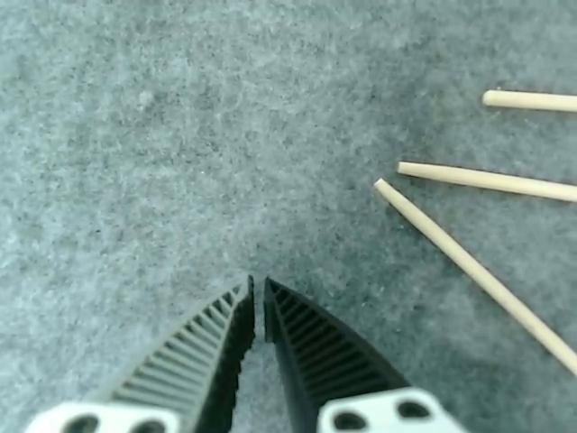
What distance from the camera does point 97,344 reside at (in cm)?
12.6

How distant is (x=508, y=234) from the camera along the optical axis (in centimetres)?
13.4

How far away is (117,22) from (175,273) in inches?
3.31

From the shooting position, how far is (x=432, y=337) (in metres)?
0.130

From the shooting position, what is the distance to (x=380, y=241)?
0.132 meters

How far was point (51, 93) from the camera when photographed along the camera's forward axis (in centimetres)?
13.2

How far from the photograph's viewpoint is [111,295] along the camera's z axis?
12.7 centimetres

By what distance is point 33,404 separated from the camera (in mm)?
123

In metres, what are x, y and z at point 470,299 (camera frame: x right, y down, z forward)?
(0.061, 0.028, 0.132)

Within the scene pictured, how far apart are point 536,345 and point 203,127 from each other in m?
0.128

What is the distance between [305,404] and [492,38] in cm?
13.1

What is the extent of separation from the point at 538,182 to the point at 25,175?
16.3 centimetres

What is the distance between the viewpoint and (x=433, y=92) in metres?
0.136

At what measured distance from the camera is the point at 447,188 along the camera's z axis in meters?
0.134

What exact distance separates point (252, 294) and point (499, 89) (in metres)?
0.105

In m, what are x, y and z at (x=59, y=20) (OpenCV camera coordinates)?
(-0.072, -0.062, 0.134)

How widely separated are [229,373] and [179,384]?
0.014m

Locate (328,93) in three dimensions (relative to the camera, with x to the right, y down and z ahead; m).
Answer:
(0.016, -0.039, 0.135)
